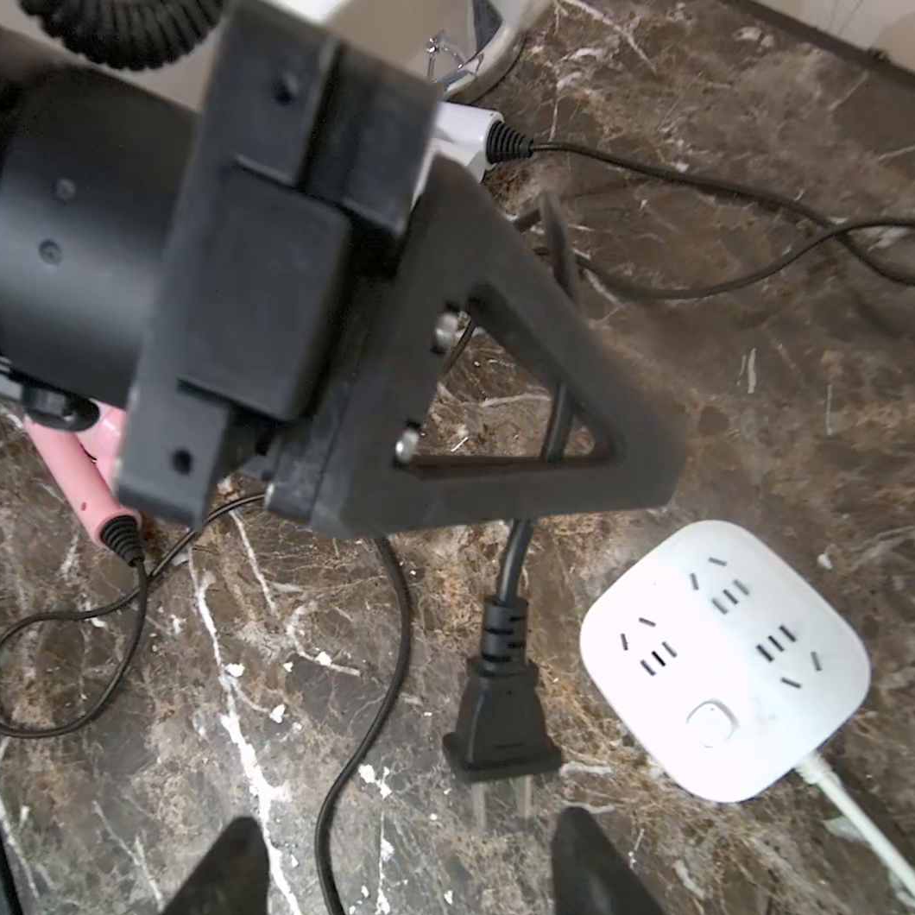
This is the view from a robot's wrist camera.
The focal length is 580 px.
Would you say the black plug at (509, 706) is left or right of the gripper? Right.
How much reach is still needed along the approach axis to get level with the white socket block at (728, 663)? 0.141 m.
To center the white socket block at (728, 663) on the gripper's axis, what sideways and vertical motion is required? Right by 0.141 m, down by 0.081 m.
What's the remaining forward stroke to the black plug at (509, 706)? 0.043 m.
